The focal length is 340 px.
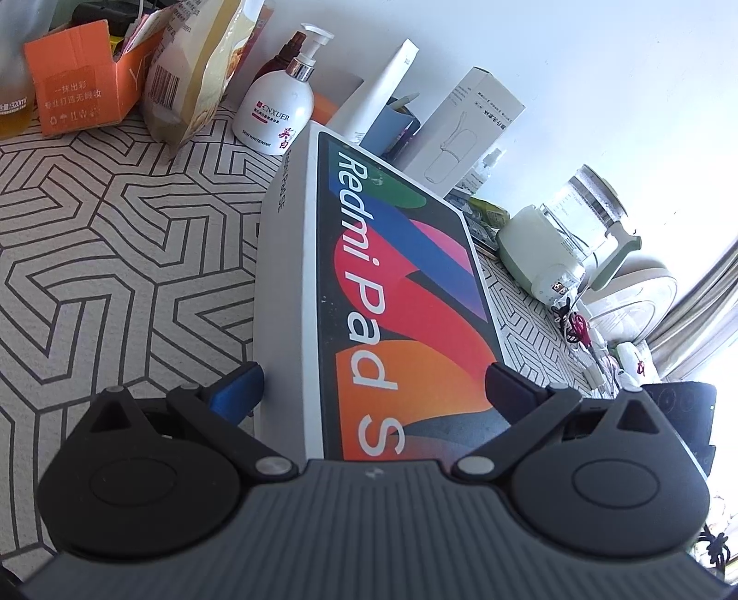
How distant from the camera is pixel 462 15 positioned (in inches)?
14.02

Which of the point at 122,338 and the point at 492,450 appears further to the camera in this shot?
the point at 122,338

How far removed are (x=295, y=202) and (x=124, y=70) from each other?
186 mm

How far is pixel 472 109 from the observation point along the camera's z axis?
1.206 feet

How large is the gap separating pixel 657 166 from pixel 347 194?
3.216 ft

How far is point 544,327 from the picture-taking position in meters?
0.513

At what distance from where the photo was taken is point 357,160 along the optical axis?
220 millimetres

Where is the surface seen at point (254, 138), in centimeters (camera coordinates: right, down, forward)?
(-12.0, -15.0, 31.4)

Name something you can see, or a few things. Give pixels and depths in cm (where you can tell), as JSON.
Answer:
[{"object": "white pump bottle", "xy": [276, 111], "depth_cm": 29.8}, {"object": "tall white box", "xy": [466, 125], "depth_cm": 38.2}, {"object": "white tube", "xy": [383, 83], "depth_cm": 30.3}, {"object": "snack bag", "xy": [198, 74], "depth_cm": 19.0}, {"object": "white Redmi Pad SE box", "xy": [369, 296], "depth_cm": 16.5}, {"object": "glass kettle", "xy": [568, 236]}]

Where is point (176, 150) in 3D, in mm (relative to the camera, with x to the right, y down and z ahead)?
(-161, -110, 233)

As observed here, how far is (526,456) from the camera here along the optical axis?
6.1cm

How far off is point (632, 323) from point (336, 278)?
1961 mm

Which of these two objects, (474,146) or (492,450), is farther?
(474,146)

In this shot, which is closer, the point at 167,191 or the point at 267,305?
the point at 267,305

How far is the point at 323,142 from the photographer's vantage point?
208 mm

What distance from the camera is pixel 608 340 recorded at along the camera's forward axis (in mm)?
1511

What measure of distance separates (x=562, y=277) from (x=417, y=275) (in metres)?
0.413

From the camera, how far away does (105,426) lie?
6.3 cm
